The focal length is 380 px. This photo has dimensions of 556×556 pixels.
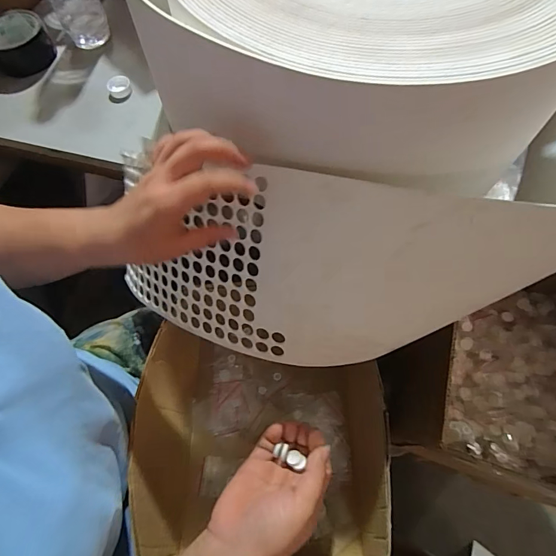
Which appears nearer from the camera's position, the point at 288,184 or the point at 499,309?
the point at 288,184

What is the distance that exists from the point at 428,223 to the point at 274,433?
242 mm

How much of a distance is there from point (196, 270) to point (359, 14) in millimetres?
277

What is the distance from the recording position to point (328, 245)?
0.34m

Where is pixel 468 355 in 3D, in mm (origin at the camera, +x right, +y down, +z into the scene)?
(273, 108, 571)

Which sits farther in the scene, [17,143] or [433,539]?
[433,539]

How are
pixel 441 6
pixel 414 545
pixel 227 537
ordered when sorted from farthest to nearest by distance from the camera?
pixel 414 545, pixel 227 537, pixel 441 6

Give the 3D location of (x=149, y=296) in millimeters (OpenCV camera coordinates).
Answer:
(-159, 21, 474)

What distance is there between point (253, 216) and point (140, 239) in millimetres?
107

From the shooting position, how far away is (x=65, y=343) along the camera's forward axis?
327mm

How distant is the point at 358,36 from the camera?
26.4 centimetres

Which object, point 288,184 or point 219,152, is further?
point 288,184

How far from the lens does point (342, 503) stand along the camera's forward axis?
0.44 metres

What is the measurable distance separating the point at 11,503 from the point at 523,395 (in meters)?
0.58

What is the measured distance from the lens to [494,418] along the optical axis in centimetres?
52.6

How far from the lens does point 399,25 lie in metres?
0.27

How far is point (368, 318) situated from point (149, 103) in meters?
0.43

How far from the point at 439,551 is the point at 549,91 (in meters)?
1.00

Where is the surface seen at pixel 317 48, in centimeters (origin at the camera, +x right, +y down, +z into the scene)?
(2.8, -16.2, 25.8)

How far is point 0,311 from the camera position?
275mm

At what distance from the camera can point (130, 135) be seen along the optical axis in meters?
0.50

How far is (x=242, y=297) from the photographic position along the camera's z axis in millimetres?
393

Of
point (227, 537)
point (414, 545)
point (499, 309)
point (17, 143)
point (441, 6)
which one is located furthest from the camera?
point (414, 545)
